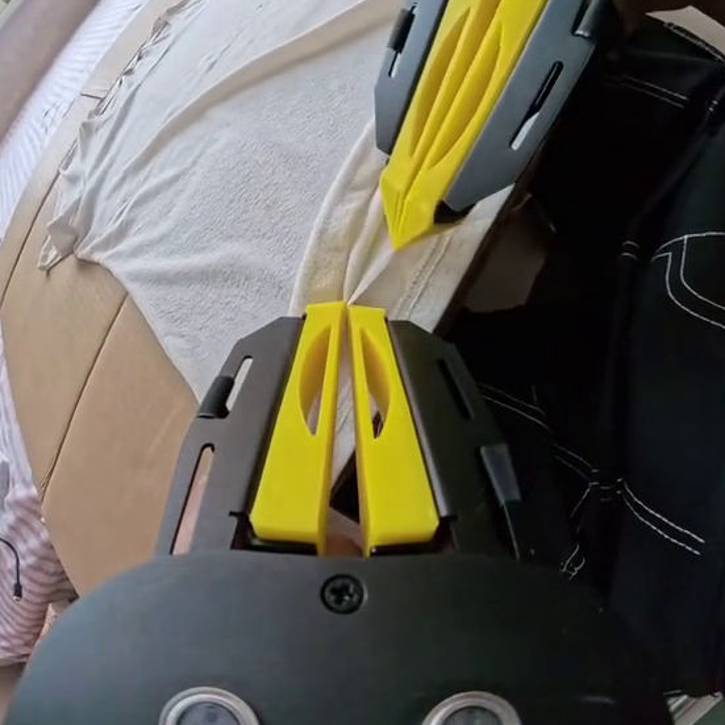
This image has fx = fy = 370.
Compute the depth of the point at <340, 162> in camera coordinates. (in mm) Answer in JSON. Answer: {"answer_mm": 262}
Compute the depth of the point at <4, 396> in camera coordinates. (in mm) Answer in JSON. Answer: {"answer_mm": 549}
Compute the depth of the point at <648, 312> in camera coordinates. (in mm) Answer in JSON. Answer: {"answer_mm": 205}
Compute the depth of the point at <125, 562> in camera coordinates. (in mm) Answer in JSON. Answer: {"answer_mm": 312}
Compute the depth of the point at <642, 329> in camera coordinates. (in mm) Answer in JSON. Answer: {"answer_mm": 206}
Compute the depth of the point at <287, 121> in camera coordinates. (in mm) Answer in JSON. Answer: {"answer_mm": 289}
